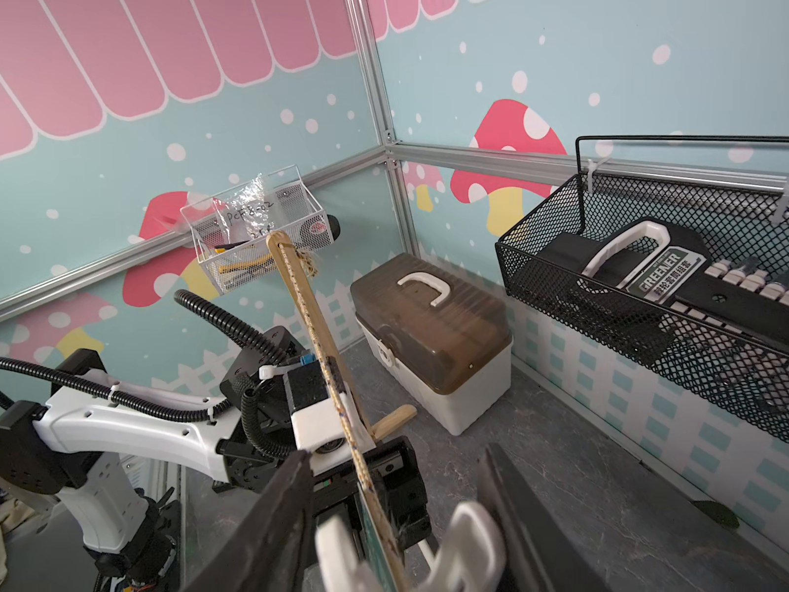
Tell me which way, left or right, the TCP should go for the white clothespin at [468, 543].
Right
